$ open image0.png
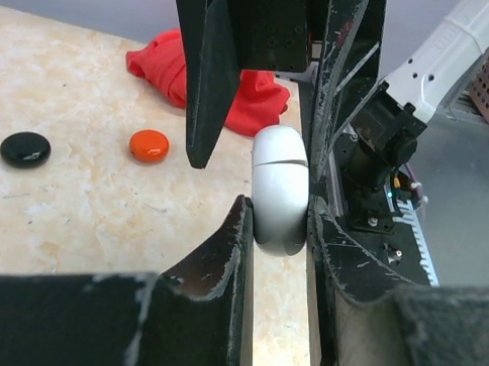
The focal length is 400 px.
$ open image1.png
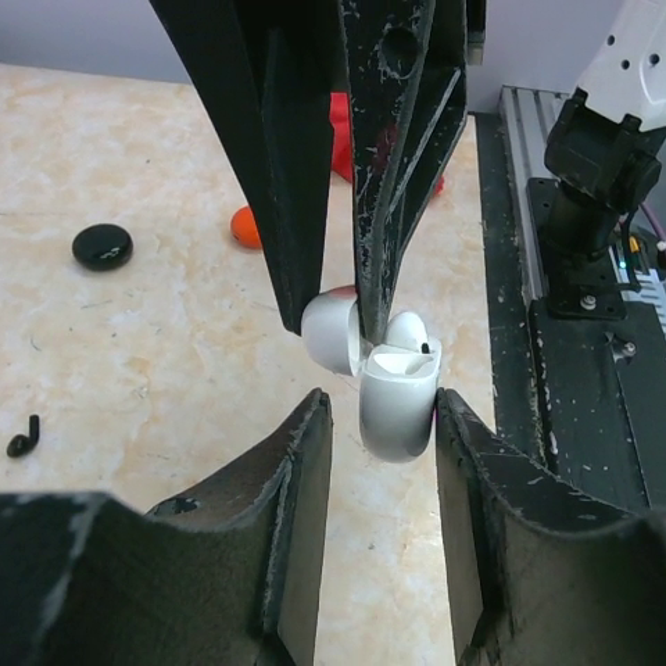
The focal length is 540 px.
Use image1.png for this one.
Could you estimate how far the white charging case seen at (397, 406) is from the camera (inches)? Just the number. 5.3
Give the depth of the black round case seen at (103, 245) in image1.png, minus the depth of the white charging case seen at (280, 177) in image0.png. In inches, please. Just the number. 13.2
